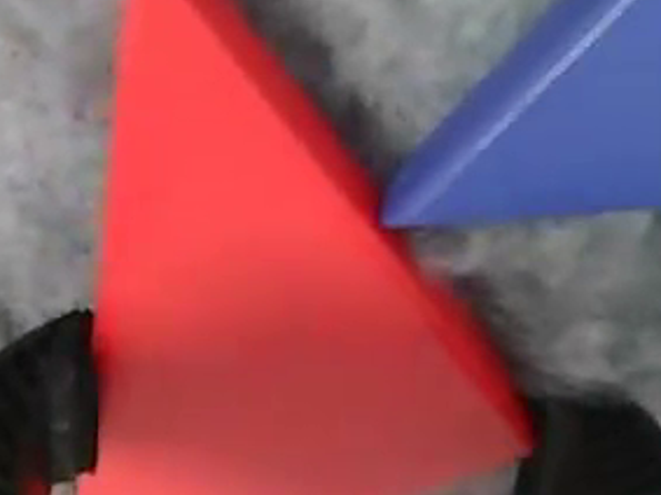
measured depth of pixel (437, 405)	108 mm
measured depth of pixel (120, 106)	89 mm
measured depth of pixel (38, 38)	98 mm
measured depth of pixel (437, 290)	105 mm
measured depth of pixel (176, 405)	111 mm
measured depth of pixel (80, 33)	96 mm
